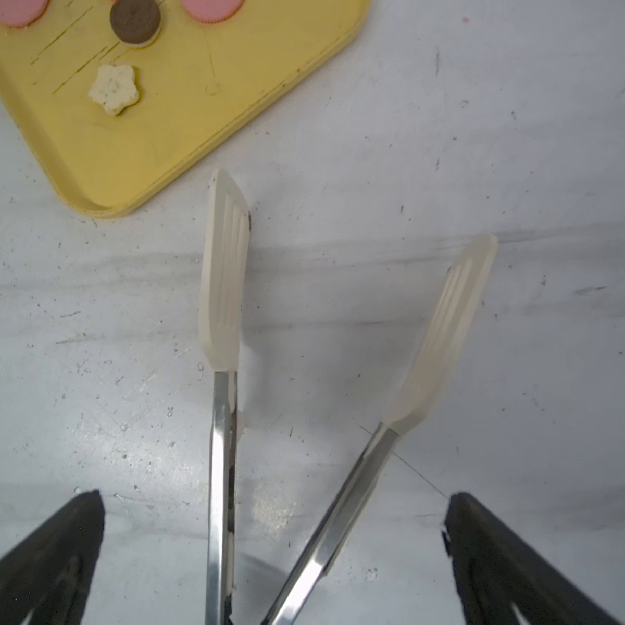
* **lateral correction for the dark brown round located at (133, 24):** left
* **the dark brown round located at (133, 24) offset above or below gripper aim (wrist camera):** 14.1 cm up
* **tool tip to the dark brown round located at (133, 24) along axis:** 21.0 cm
